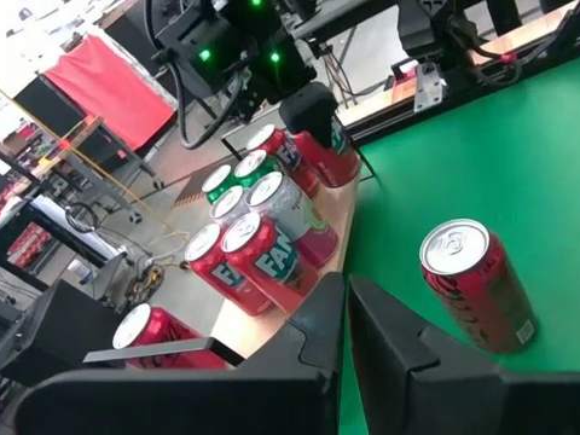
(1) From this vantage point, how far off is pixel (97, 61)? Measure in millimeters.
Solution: Roughly 5111 millimetres
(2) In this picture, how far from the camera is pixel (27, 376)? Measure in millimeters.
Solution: Roughly 2065 millimetres
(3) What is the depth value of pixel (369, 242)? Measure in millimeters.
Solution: Roughly 548 millimetres
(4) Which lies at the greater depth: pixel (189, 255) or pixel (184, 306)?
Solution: Pixel (184, 306)
